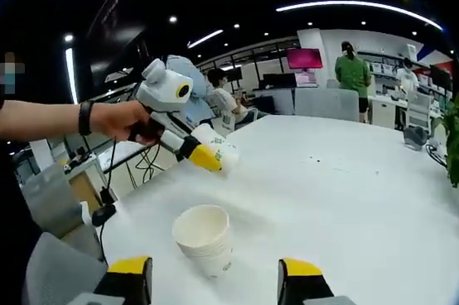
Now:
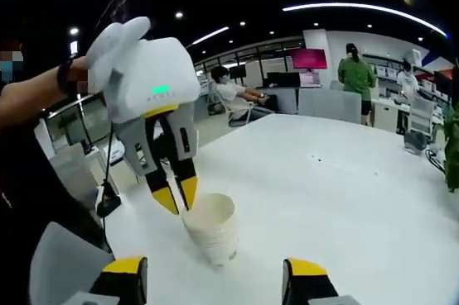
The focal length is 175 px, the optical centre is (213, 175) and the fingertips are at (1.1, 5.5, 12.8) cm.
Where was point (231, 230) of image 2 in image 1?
[223, 240]
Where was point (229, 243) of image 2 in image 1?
[223, 255]
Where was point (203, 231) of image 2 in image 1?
[194, 245]
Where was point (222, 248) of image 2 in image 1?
[215, 260]
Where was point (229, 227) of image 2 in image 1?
[219, 238]
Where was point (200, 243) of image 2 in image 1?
[193, 256]
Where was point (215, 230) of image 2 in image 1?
[206, 244]
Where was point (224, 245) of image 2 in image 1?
[217, 256]
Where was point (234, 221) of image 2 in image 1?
[227, 233]
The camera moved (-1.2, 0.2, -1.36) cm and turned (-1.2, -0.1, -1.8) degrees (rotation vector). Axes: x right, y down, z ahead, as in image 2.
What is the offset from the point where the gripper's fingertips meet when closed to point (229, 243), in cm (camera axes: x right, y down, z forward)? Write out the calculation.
Match in image 1: (223, 255)
Lens distortion: small
Without the rotation = (223, 255) rotated by (1.2, 0.1, 1.8) degrees = (221, 251)
Shift in x = 221 - 229 = -8 px, too small to triangulate
Depth by eye ~ 22.4 cm
Right of the camera ~ 2.2 cm
Down from the camera ~ 9.2 cm
From the fingertips = (right, down, depth) - fingertips = (2.2, 9.2, 22.4) - (1.1, 5.5, 12.8) = (1.1, 3.7, 9.6) cm
Between the fingers? no
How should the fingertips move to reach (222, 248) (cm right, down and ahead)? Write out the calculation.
Match in image 1: (215, 260)
Lens distortion: small
Without the rotation = (215, 260) rotated by (1.2, 0.1, 1.8) degrees = (213, 256)
Shift in x = 213 - 222 = -9 px, too small to triangulate
Depth by eye ~ 22.2 cm
Right of the camera ~ 1.2 cm
Down from the camera ~ 9.8 cm
From the fingertips = (right, down, depth) - fingertips = (1.2, 9.8, 22.2) - (1.1, 5.5, 12.8) = (0.1, 4.3, 9.4) cm
Between the fingers? no
